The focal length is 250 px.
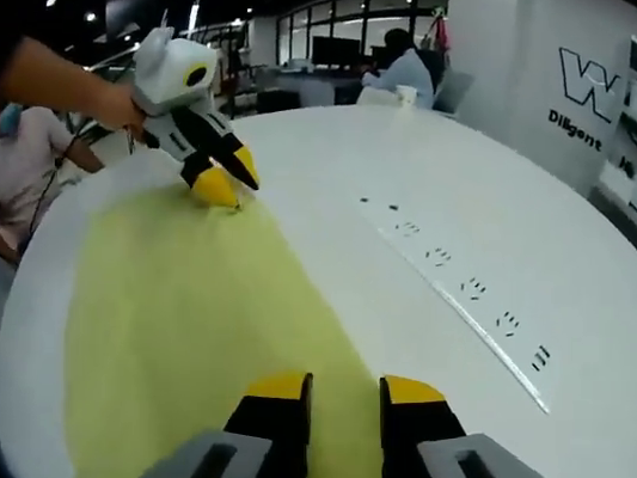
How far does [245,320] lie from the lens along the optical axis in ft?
0.506

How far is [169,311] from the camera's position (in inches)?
6.17

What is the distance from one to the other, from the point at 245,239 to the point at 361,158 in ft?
0.755

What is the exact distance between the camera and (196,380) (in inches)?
4.76

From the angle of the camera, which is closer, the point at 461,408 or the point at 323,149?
the point at 461,408

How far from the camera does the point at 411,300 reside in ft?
0.564

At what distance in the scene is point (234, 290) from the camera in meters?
0.172

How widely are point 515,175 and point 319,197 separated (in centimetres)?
41.4

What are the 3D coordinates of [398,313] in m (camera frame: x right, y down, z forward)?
(0.055, 0.051, 0.163)

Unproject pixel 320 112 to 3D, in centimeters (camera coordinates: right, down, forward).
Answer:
(0.1, -32.8, 60.0)

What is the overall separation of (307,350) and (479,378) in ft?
0.376

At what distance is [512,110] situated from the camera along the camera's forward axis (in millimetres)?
1492

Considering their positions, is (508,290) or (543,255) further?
(543,255)

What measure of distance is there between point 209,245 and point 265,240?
5.2 centimetres

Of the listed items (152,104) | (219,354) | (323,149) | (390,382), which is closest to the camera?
(390,382)

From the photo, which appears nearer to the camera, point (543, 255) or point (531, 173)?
point (543, 255)

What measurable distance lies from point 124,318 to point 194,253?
0.275 ft

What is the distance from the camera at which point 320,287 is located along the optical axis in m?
0.181

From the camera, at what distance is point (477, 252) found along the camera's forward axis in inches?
8.31

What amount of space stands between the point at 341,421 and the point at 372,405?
20 millimetres

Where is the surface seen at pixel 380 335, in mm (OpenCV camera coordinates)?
(40, 62, 151)

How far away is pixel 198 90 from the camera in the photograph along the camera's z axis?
0.638ft

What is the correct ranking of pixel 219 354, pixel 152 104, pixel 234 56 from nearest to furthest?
pixel 219 354, pixel 152 104, pixel 234 56
